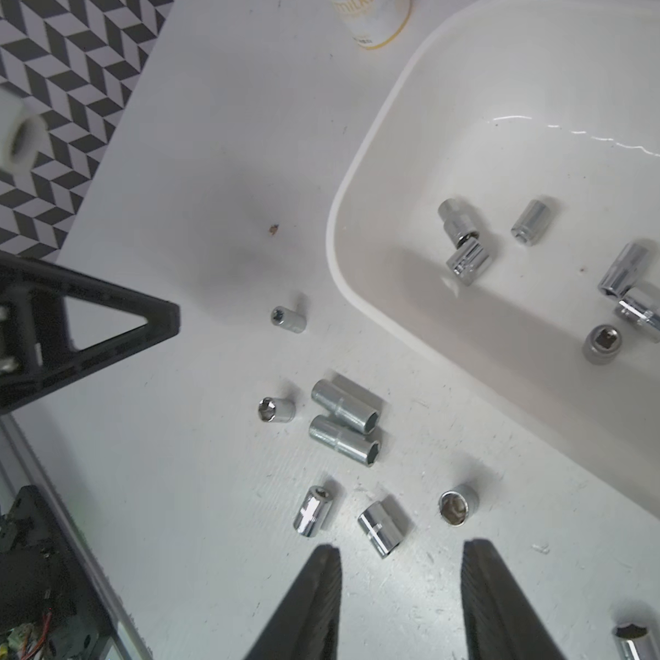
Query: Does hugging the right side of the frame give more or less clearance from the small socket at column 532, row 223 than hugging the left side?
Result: less
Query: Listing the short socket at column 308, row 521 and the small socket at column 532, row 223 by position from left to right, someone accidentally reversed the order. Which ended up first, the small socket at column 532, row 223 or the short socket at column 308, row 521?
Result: the small socket
